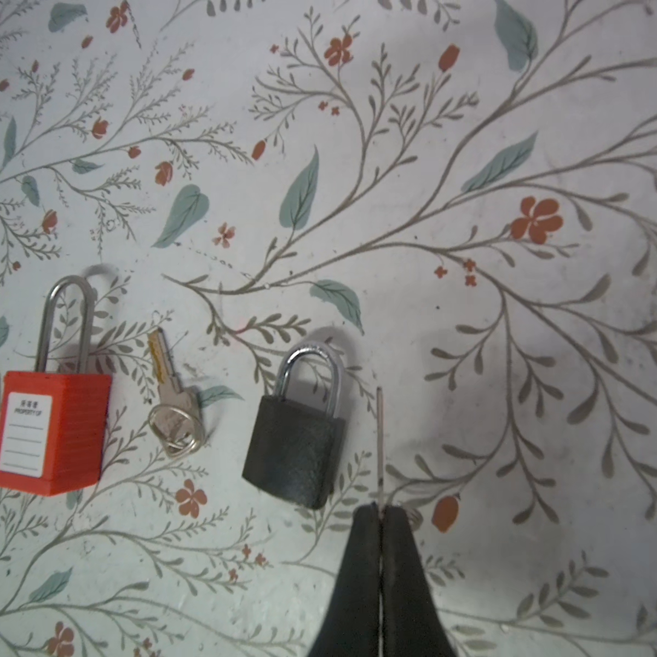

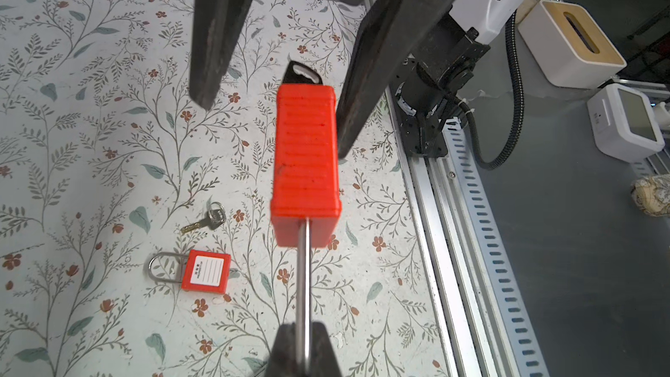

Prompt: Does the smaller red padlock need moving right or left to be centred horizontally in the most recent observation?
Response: right

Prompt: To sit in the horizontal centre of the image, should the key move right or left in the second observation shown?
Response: right

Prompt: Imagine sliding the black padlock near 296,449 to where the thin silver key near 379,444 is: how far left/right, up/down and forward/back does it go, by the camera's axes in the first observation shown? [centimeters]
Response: 2.8 cm right, 0.1 cm up and 0.4 cm forward

